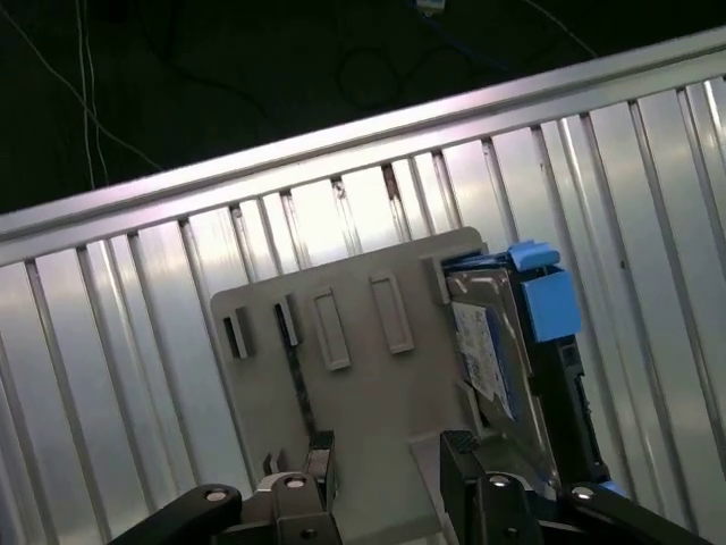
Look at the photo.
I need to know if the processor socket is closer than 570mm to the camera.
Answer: This photo doesn't show any processor socket.
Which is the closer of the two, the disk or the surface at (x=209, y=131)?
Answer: Looking at the disk and the surface at (x=209, y=131), what sits nearer the lens is the disk.
